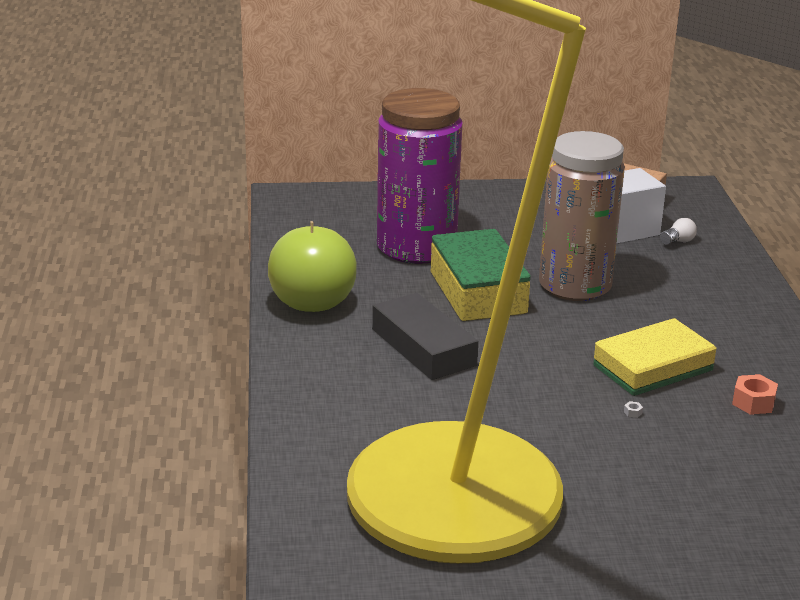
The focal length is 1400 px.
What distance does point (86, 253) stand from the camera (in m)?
3.099

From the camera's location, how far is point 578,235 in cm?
125.5

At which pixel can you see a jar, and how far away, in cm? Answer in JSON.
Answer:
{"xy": [581, 215], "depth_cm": 124.5}

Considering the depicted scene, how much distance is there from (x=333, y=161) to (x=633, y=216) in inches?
19.72

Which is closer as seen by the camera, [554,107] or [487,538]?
[554,107]

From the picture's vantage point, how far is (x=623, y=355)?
1166mm

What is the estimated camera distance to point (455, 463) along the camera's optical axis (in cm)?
101.3

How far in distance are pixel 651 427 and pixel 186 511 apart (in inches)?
52.66

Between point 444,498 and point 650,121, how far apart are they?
907mm

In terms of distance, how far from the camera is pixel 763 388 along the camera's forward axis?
1.151 m

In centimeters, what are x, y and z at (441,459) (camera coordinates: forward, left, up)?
(104.2, -3.1, -11.9)

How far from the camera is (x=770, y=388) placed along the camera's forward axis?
1.139 meters

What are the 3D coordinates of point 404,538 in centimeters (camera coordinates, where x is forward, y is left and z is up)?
(96.5, -0.3, -16.4)

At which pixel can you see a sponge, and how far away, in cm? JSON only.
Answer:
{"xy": [474, 272], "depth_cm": 125.5}

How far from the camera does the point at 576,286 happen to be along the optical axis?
4.200 feet

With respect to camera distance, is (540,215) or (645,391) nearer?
(645,391)

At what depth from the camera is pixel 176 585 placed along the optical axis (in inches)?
84.68

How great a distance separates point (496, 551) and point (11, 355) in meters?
1.943

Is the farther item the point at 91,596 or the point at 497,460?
the point at 91,596
